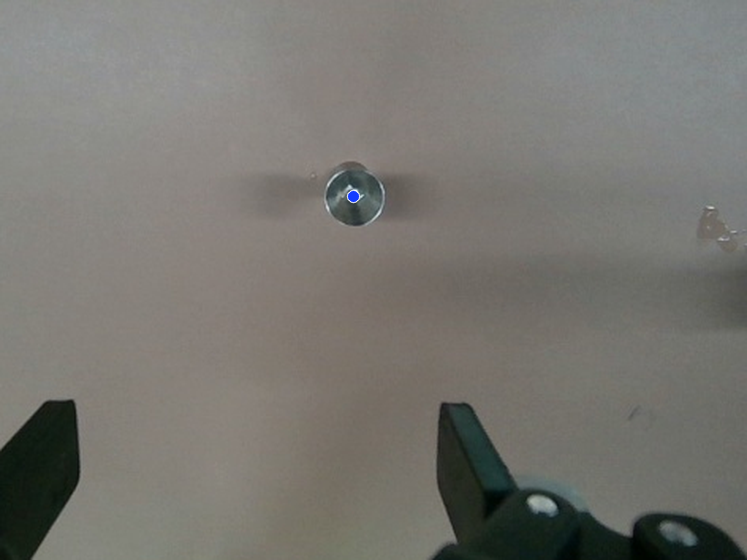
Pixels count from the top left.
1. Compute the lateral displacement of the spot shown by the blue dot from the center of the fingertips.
5.7 centimeters to the right
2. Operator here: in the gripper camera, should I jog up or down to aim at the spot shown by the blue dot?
up
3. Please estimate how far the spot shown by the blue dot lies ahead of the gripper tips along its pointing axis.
approx. 34.4 centimeters
